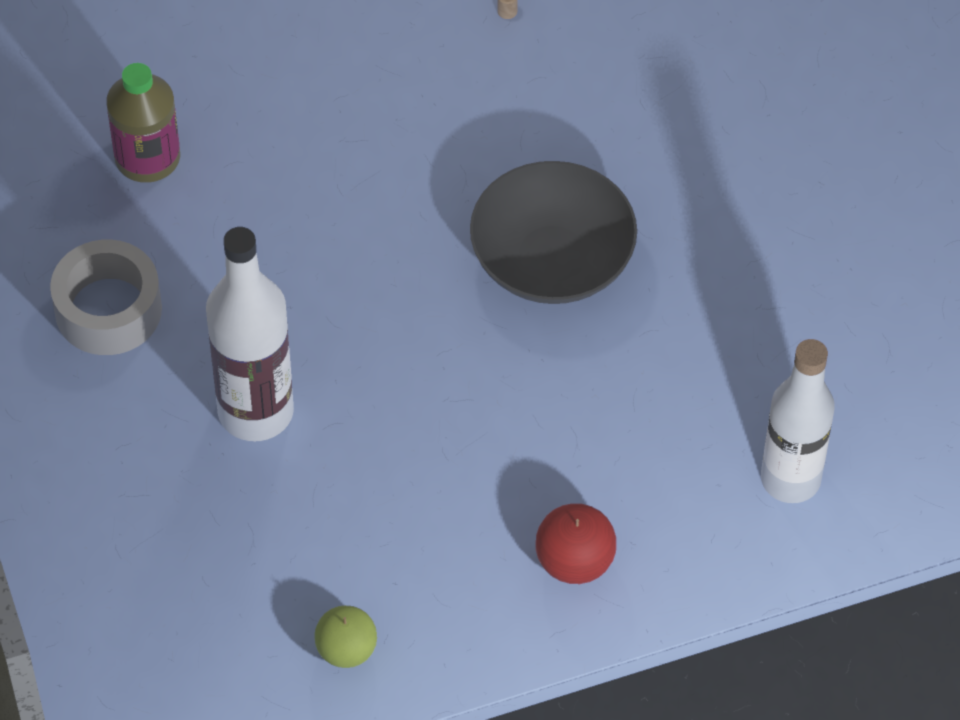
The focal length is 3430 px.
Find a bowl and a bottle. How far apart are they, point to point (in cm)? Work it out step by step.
Bowl: at (553, 231), depth ≈ 352.4 cm
Bottle: at (249, 345), depth ≈ 324.3 cm
Offset in the image plane ≈ 31.7 cm
Depth offset = 352.4 − 324.3 = 28.1 cm
Total distance = √(offset in the image plane² + depth offset²) = √(31.7² + 28.1²) = 42.4 cm
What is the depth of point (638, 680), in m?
3.970
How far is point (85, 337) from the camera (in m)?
3.423
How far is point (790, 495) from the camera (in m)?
3.348
